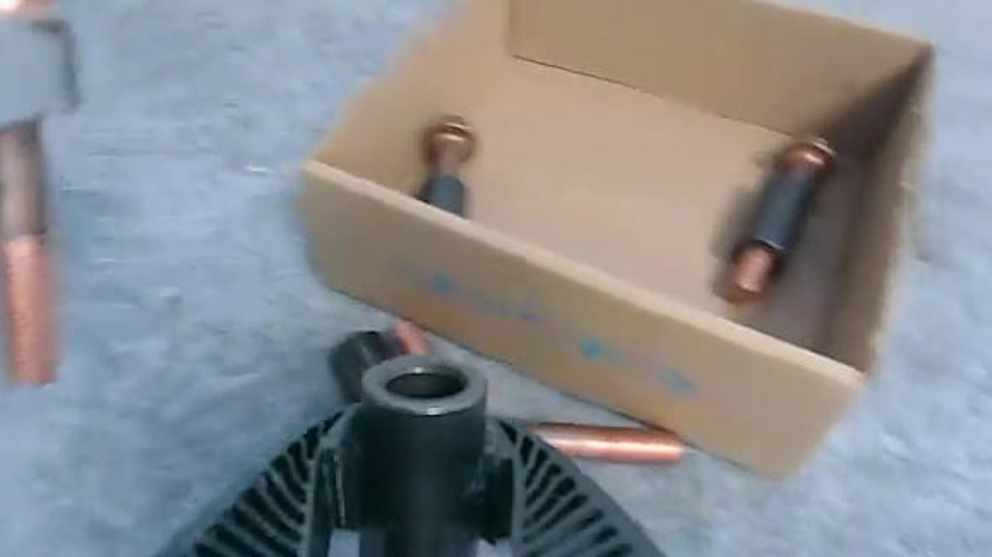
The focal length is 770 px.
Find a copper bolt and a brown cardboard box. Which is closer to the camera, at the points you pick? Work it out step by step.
Copper bolt: at (605, 444), depth: about 20.9 cm
Brown cardboard box: at (627, 95), depth: about 31.8 cm
Compare the depths: 20.9 < 31.8
Closer to the camera: copper bolt
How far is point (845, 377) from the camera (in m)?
0.172
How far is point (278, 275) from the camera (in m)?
0.260
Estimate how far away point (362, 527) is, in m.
0.117
